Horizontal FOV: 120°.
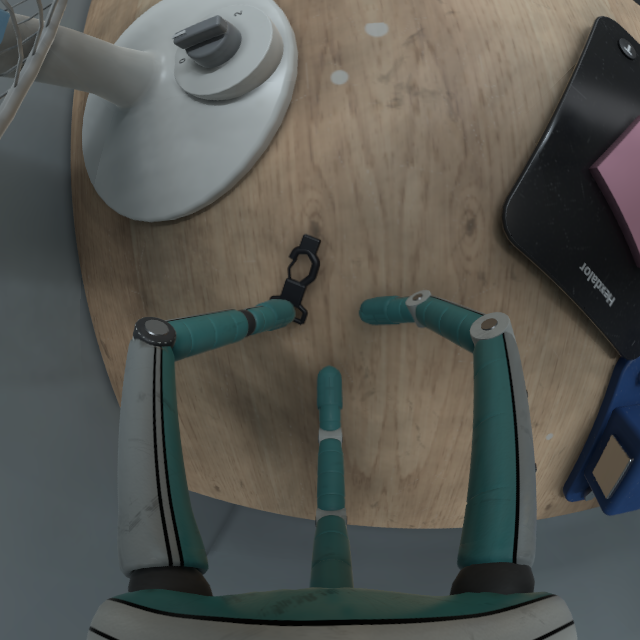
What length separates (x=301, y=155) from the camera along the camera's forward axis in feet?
0.566

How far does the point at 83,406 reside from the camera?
252mm

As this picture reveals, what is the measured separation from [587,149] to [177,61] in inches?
10.22

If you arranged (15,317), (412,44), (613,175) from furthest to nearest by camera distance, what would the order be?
(15,317)
(412,44)
(613,175)

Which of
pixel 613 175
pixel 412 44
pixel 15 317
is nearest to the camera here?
pixel 613 175

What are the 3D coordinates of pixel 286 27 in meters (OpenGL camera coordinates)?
(-0.021, 0.186, -0.130)

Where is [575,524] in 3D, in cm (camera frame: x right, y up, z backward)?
(52.7, -42.2, -36.8)

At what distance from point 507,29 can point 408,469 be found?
0.348m

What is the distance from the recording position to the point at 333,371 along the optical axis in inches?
7.13

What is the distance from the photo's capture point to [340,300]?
7.81 inches

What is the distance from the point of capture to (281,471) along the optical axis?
0.874 ft

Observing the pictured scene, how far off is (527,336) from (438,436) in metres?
0.102

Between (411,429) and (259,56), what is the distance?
0.271 m

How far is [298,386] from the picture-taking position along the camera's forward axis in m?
0.228

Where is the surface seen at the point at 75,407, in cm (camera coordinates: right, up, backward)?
(-25.9, -9.3, -24.1)

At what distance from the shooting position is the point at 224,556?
0.437 meters

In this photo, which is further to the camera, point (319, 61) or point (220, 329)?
point (319, 61)

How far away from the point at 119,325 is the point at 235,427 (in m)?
0.152

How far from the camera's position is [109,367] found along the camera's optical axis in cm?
28.2

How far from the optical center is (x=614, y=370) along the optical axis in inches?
6.28

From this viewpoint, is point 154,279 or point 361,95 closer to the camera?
point 361,95

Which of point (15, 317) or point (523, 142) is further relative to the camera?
point (15, 317)

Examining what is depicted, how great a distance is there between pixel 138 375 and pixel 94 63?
171 millimetres
